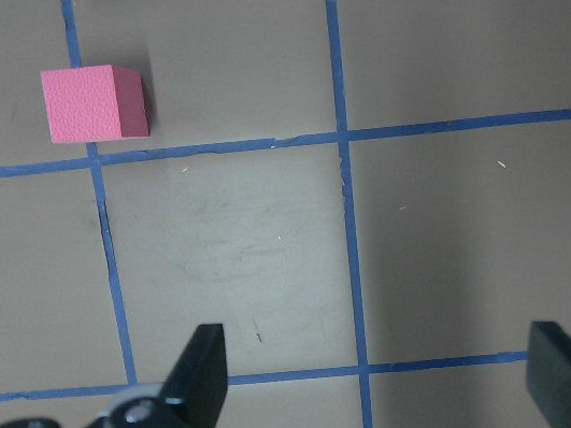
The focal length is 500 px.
the pinkish-red block approach depth from the fingertips ... 0.268m
the pinkish-red block offset from gripper (L/R) ... left by 0.217m
